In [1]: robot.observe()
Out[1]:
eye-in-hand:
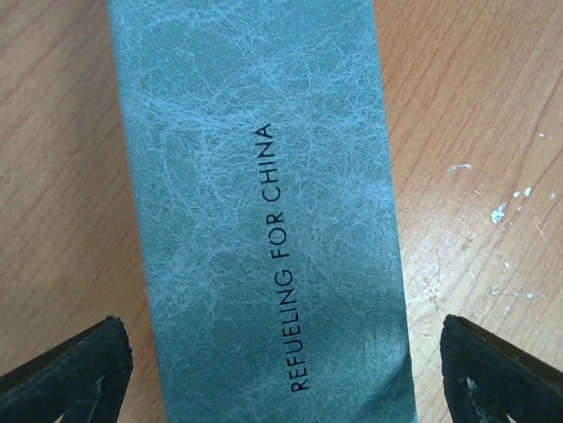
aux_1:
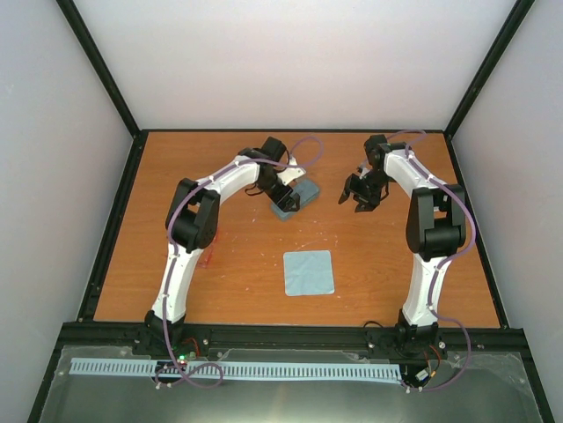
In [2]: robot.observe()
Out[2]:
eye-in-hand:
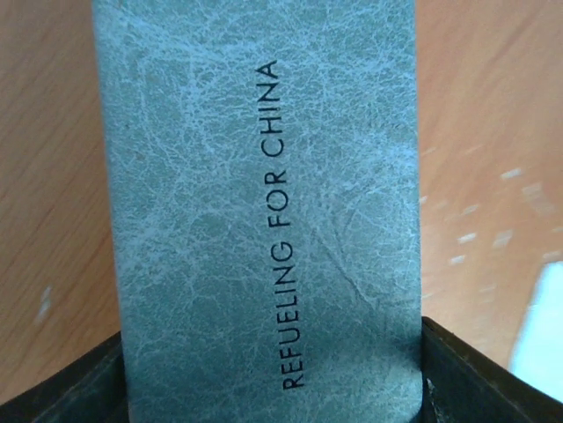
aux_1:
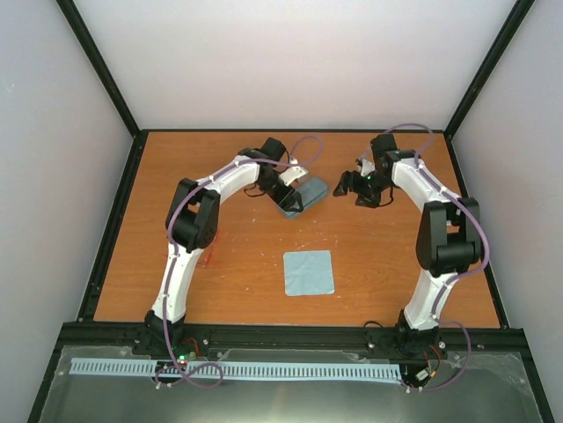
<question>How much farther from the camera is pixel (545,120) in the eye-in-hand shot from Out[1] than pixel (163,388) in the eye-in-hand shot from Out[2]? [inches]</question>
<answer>2.8 inches</answer>
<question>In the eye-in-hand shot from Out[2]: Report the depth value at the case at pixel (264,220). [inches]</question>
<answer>2.8 inches</answer>
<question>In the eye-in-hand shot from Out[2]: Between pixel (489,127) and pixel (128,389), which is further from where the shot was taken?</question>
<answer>Pixel (489,127)</answer>
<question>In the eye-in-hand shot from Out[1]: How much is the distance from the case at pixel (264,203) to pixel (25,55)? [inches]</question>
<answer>3.4 inches</answer>
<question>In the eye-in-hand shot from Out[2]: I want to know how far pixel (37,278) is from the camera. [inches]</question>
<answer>4.0 inches</answer>
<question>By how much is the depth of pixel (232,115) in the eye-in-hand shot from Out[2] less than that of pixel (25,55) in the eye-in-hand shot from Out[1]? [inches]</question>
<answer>1.3 inches</answer>
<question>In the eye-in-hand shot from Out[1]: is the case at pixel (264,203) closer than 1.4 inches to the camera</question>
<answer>No</answer>
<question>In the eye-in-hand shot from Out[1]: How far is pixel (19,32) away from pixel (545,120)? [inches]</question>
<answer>7.6 inches</answer>
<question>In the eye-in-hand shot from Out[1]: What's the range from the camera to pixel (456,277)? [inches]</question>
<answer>5.3 inches</answer>
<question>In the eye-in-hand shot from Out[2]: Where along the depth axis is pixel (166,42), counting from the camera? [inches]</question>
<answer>2.6 inches</answer>
